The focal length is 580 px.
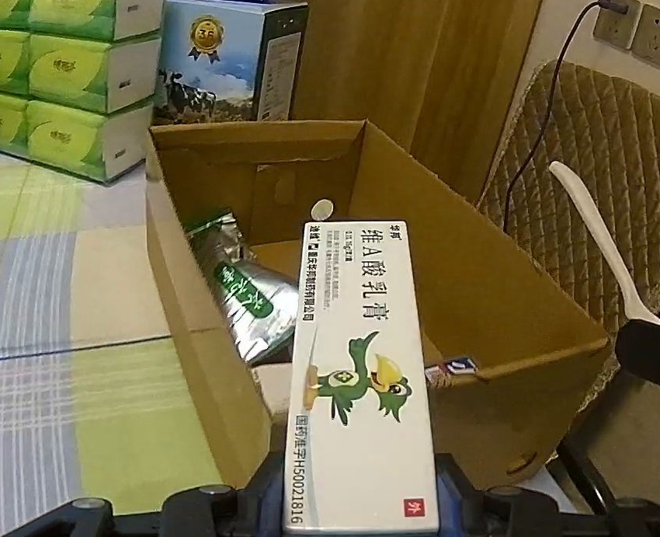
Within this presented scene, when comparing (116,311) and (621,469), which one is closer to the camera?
(116,311)

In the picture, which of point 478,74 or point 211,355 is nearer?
point 211,355

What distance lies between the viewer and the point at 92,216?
0.576 meters

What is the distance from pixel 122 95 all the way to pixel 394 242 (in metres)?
0.505

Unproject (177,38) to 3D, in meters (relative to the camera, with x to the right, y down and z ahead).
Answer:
(-0.183, -0.277, 0.641)

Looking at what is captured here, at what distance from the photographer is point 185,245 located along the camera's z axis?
0.322 m

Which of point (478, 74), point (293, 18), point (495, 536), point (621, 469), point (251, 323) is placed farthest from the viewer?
point (478, 74)

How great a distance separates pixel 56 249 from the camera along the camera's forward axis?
52.0 cm

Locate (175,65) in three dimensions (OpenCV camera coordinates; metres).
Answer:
(-0.189, -0.248, 0.659)

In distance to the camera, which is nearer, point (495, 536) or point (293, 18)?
point (495, 536)

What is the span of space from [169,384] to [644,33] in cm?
81.7

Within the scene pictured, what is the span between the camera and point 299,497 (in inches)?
5.03

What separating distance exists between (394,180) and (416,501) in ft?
1.361

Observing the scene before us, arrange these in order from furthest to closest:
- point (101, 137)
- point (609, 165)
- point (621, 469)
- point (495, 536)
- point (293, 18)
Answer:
point (621, 469) → point (609, 165) → point (293, 18) → point (101, 137) → point (495, 536)

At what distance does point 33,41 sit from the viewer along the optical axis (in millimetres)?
570

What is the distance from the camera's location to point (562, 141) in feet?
2.784

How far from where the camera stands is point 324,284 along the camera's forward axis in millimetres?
186

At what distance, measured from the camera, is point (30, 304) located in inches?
17.70

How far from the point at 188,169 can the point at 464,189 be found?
0.727 metres

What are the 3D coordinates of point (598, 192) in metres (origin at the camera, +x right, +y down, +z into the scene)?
(0.396, -0.120, 0.793)

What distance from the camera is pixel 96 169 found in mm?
617

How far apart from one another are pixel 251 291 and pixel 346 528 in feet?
1.053

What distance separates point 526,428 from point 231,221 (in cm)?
32.8
